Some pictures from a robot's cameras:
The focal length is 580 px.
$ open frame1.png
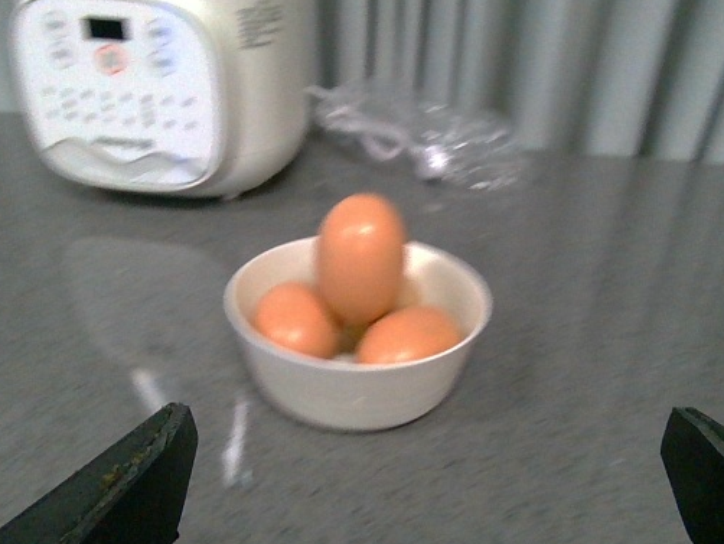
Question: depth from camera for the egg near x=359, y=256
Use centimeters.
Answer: 25.0 cm

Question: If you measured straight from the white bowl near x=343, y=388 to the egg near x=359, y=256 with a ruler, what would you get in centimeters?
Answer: 5.9 cm

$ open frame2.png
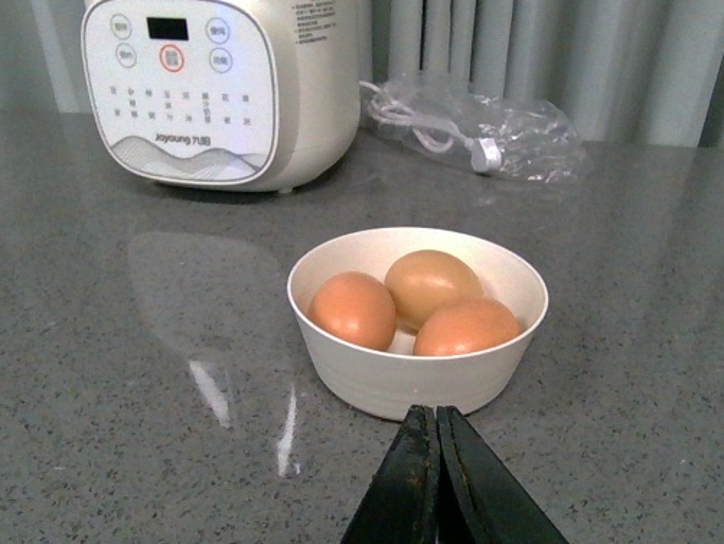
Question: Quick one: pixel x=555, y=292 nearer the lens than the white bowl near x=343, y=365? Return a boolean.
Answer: False

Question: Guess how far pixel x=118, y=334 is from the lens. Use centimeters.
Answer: 31.0 cm

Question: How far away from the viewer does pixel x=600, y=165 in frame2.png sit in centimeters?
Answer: 58.7 cm

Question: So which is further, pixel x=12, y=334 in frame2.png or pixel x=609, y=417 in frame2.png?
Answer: Pixel x=12, y=334 in frame2.png

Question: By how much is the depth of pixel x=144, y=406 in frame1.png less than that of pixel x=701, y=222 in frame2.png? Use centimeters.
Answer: 19.7 cm

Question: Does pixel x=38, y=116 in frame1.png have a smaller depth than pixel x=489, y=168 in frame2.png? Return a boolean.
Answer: True

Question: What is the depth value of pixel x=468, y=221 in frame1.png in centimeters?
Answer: 47.2 cm

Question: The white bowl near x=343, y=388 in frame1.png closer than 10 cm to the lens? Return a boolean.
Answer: False

